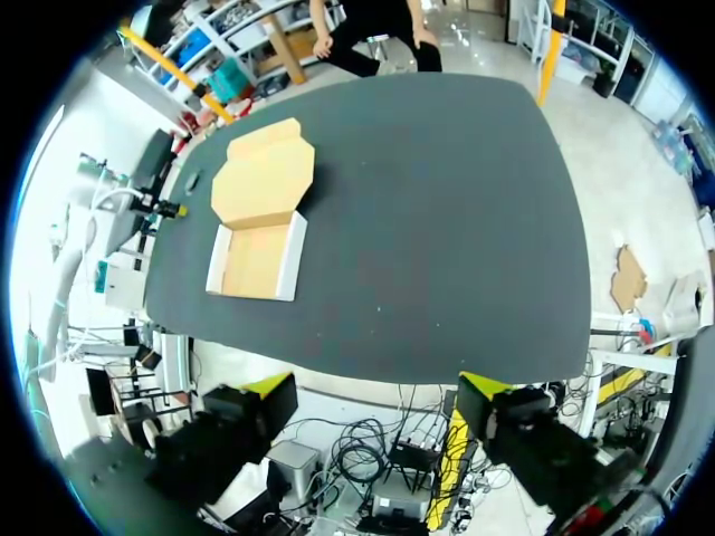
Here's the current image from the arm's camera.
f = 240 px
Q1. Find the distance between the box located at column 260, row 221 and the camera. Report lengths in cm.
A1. 38.6

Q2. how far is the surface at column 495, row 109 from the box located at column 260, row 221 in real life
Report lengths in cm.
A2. 53.9

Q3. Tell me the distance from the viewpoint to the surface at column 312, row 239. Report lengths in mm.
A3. 381

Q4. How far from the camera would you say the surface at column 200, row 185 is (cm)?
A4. 52.4

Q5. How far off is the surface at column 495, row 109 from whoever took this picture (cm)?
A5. 34.5

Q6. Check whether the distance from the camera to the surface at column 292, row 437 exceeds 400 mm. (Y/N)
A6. Y

